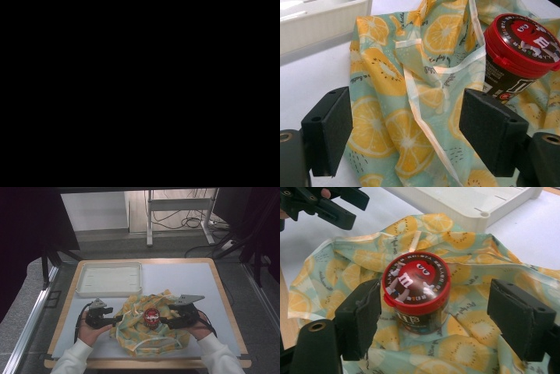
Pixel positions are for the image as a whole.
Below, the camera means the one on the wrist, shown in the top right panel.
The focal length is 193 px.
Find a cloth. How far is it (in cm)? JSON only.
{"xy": [392, 89], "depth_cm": 14.5}
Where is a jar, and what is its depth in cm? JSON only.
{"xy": [517, 53], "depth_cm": 14.8}
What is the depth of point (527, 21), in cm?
17.2
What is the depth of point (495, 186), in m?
0.14
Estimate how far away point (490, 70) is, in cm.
16.9
